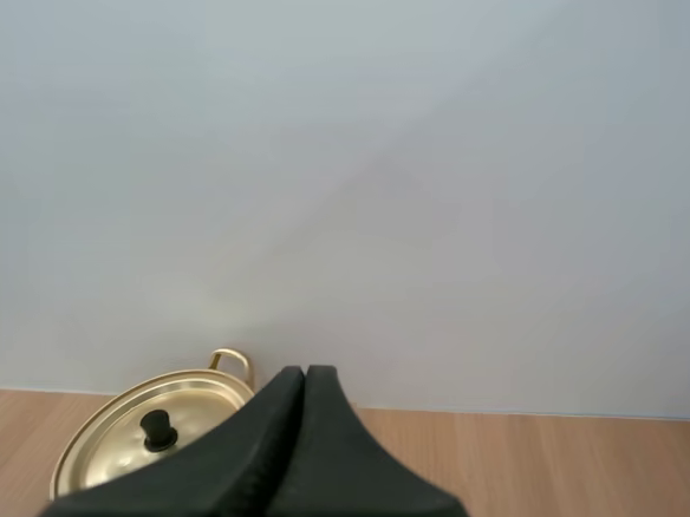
Please tell me whether pixel x=79, y=176 or pixel x=43, y=453 is farther from the camera. pixel x=43, y=453
How far does pixel x=360, y=400 lie from the point of view of this shot? roughly 49.4cm
camera to pixel x=565, y=453 distance pls roughly 42.2cm
What's the camera's distance to pixel x=248, y=279? roughly 43.0cm
Identify the one closer to the camera: pixel x=526, y=170 or pixel x=161, y=344. pixel x=526, y=170
Distance between pixel x=248, y=279 and pixel x=565, y=453 please roughly 34.1cm
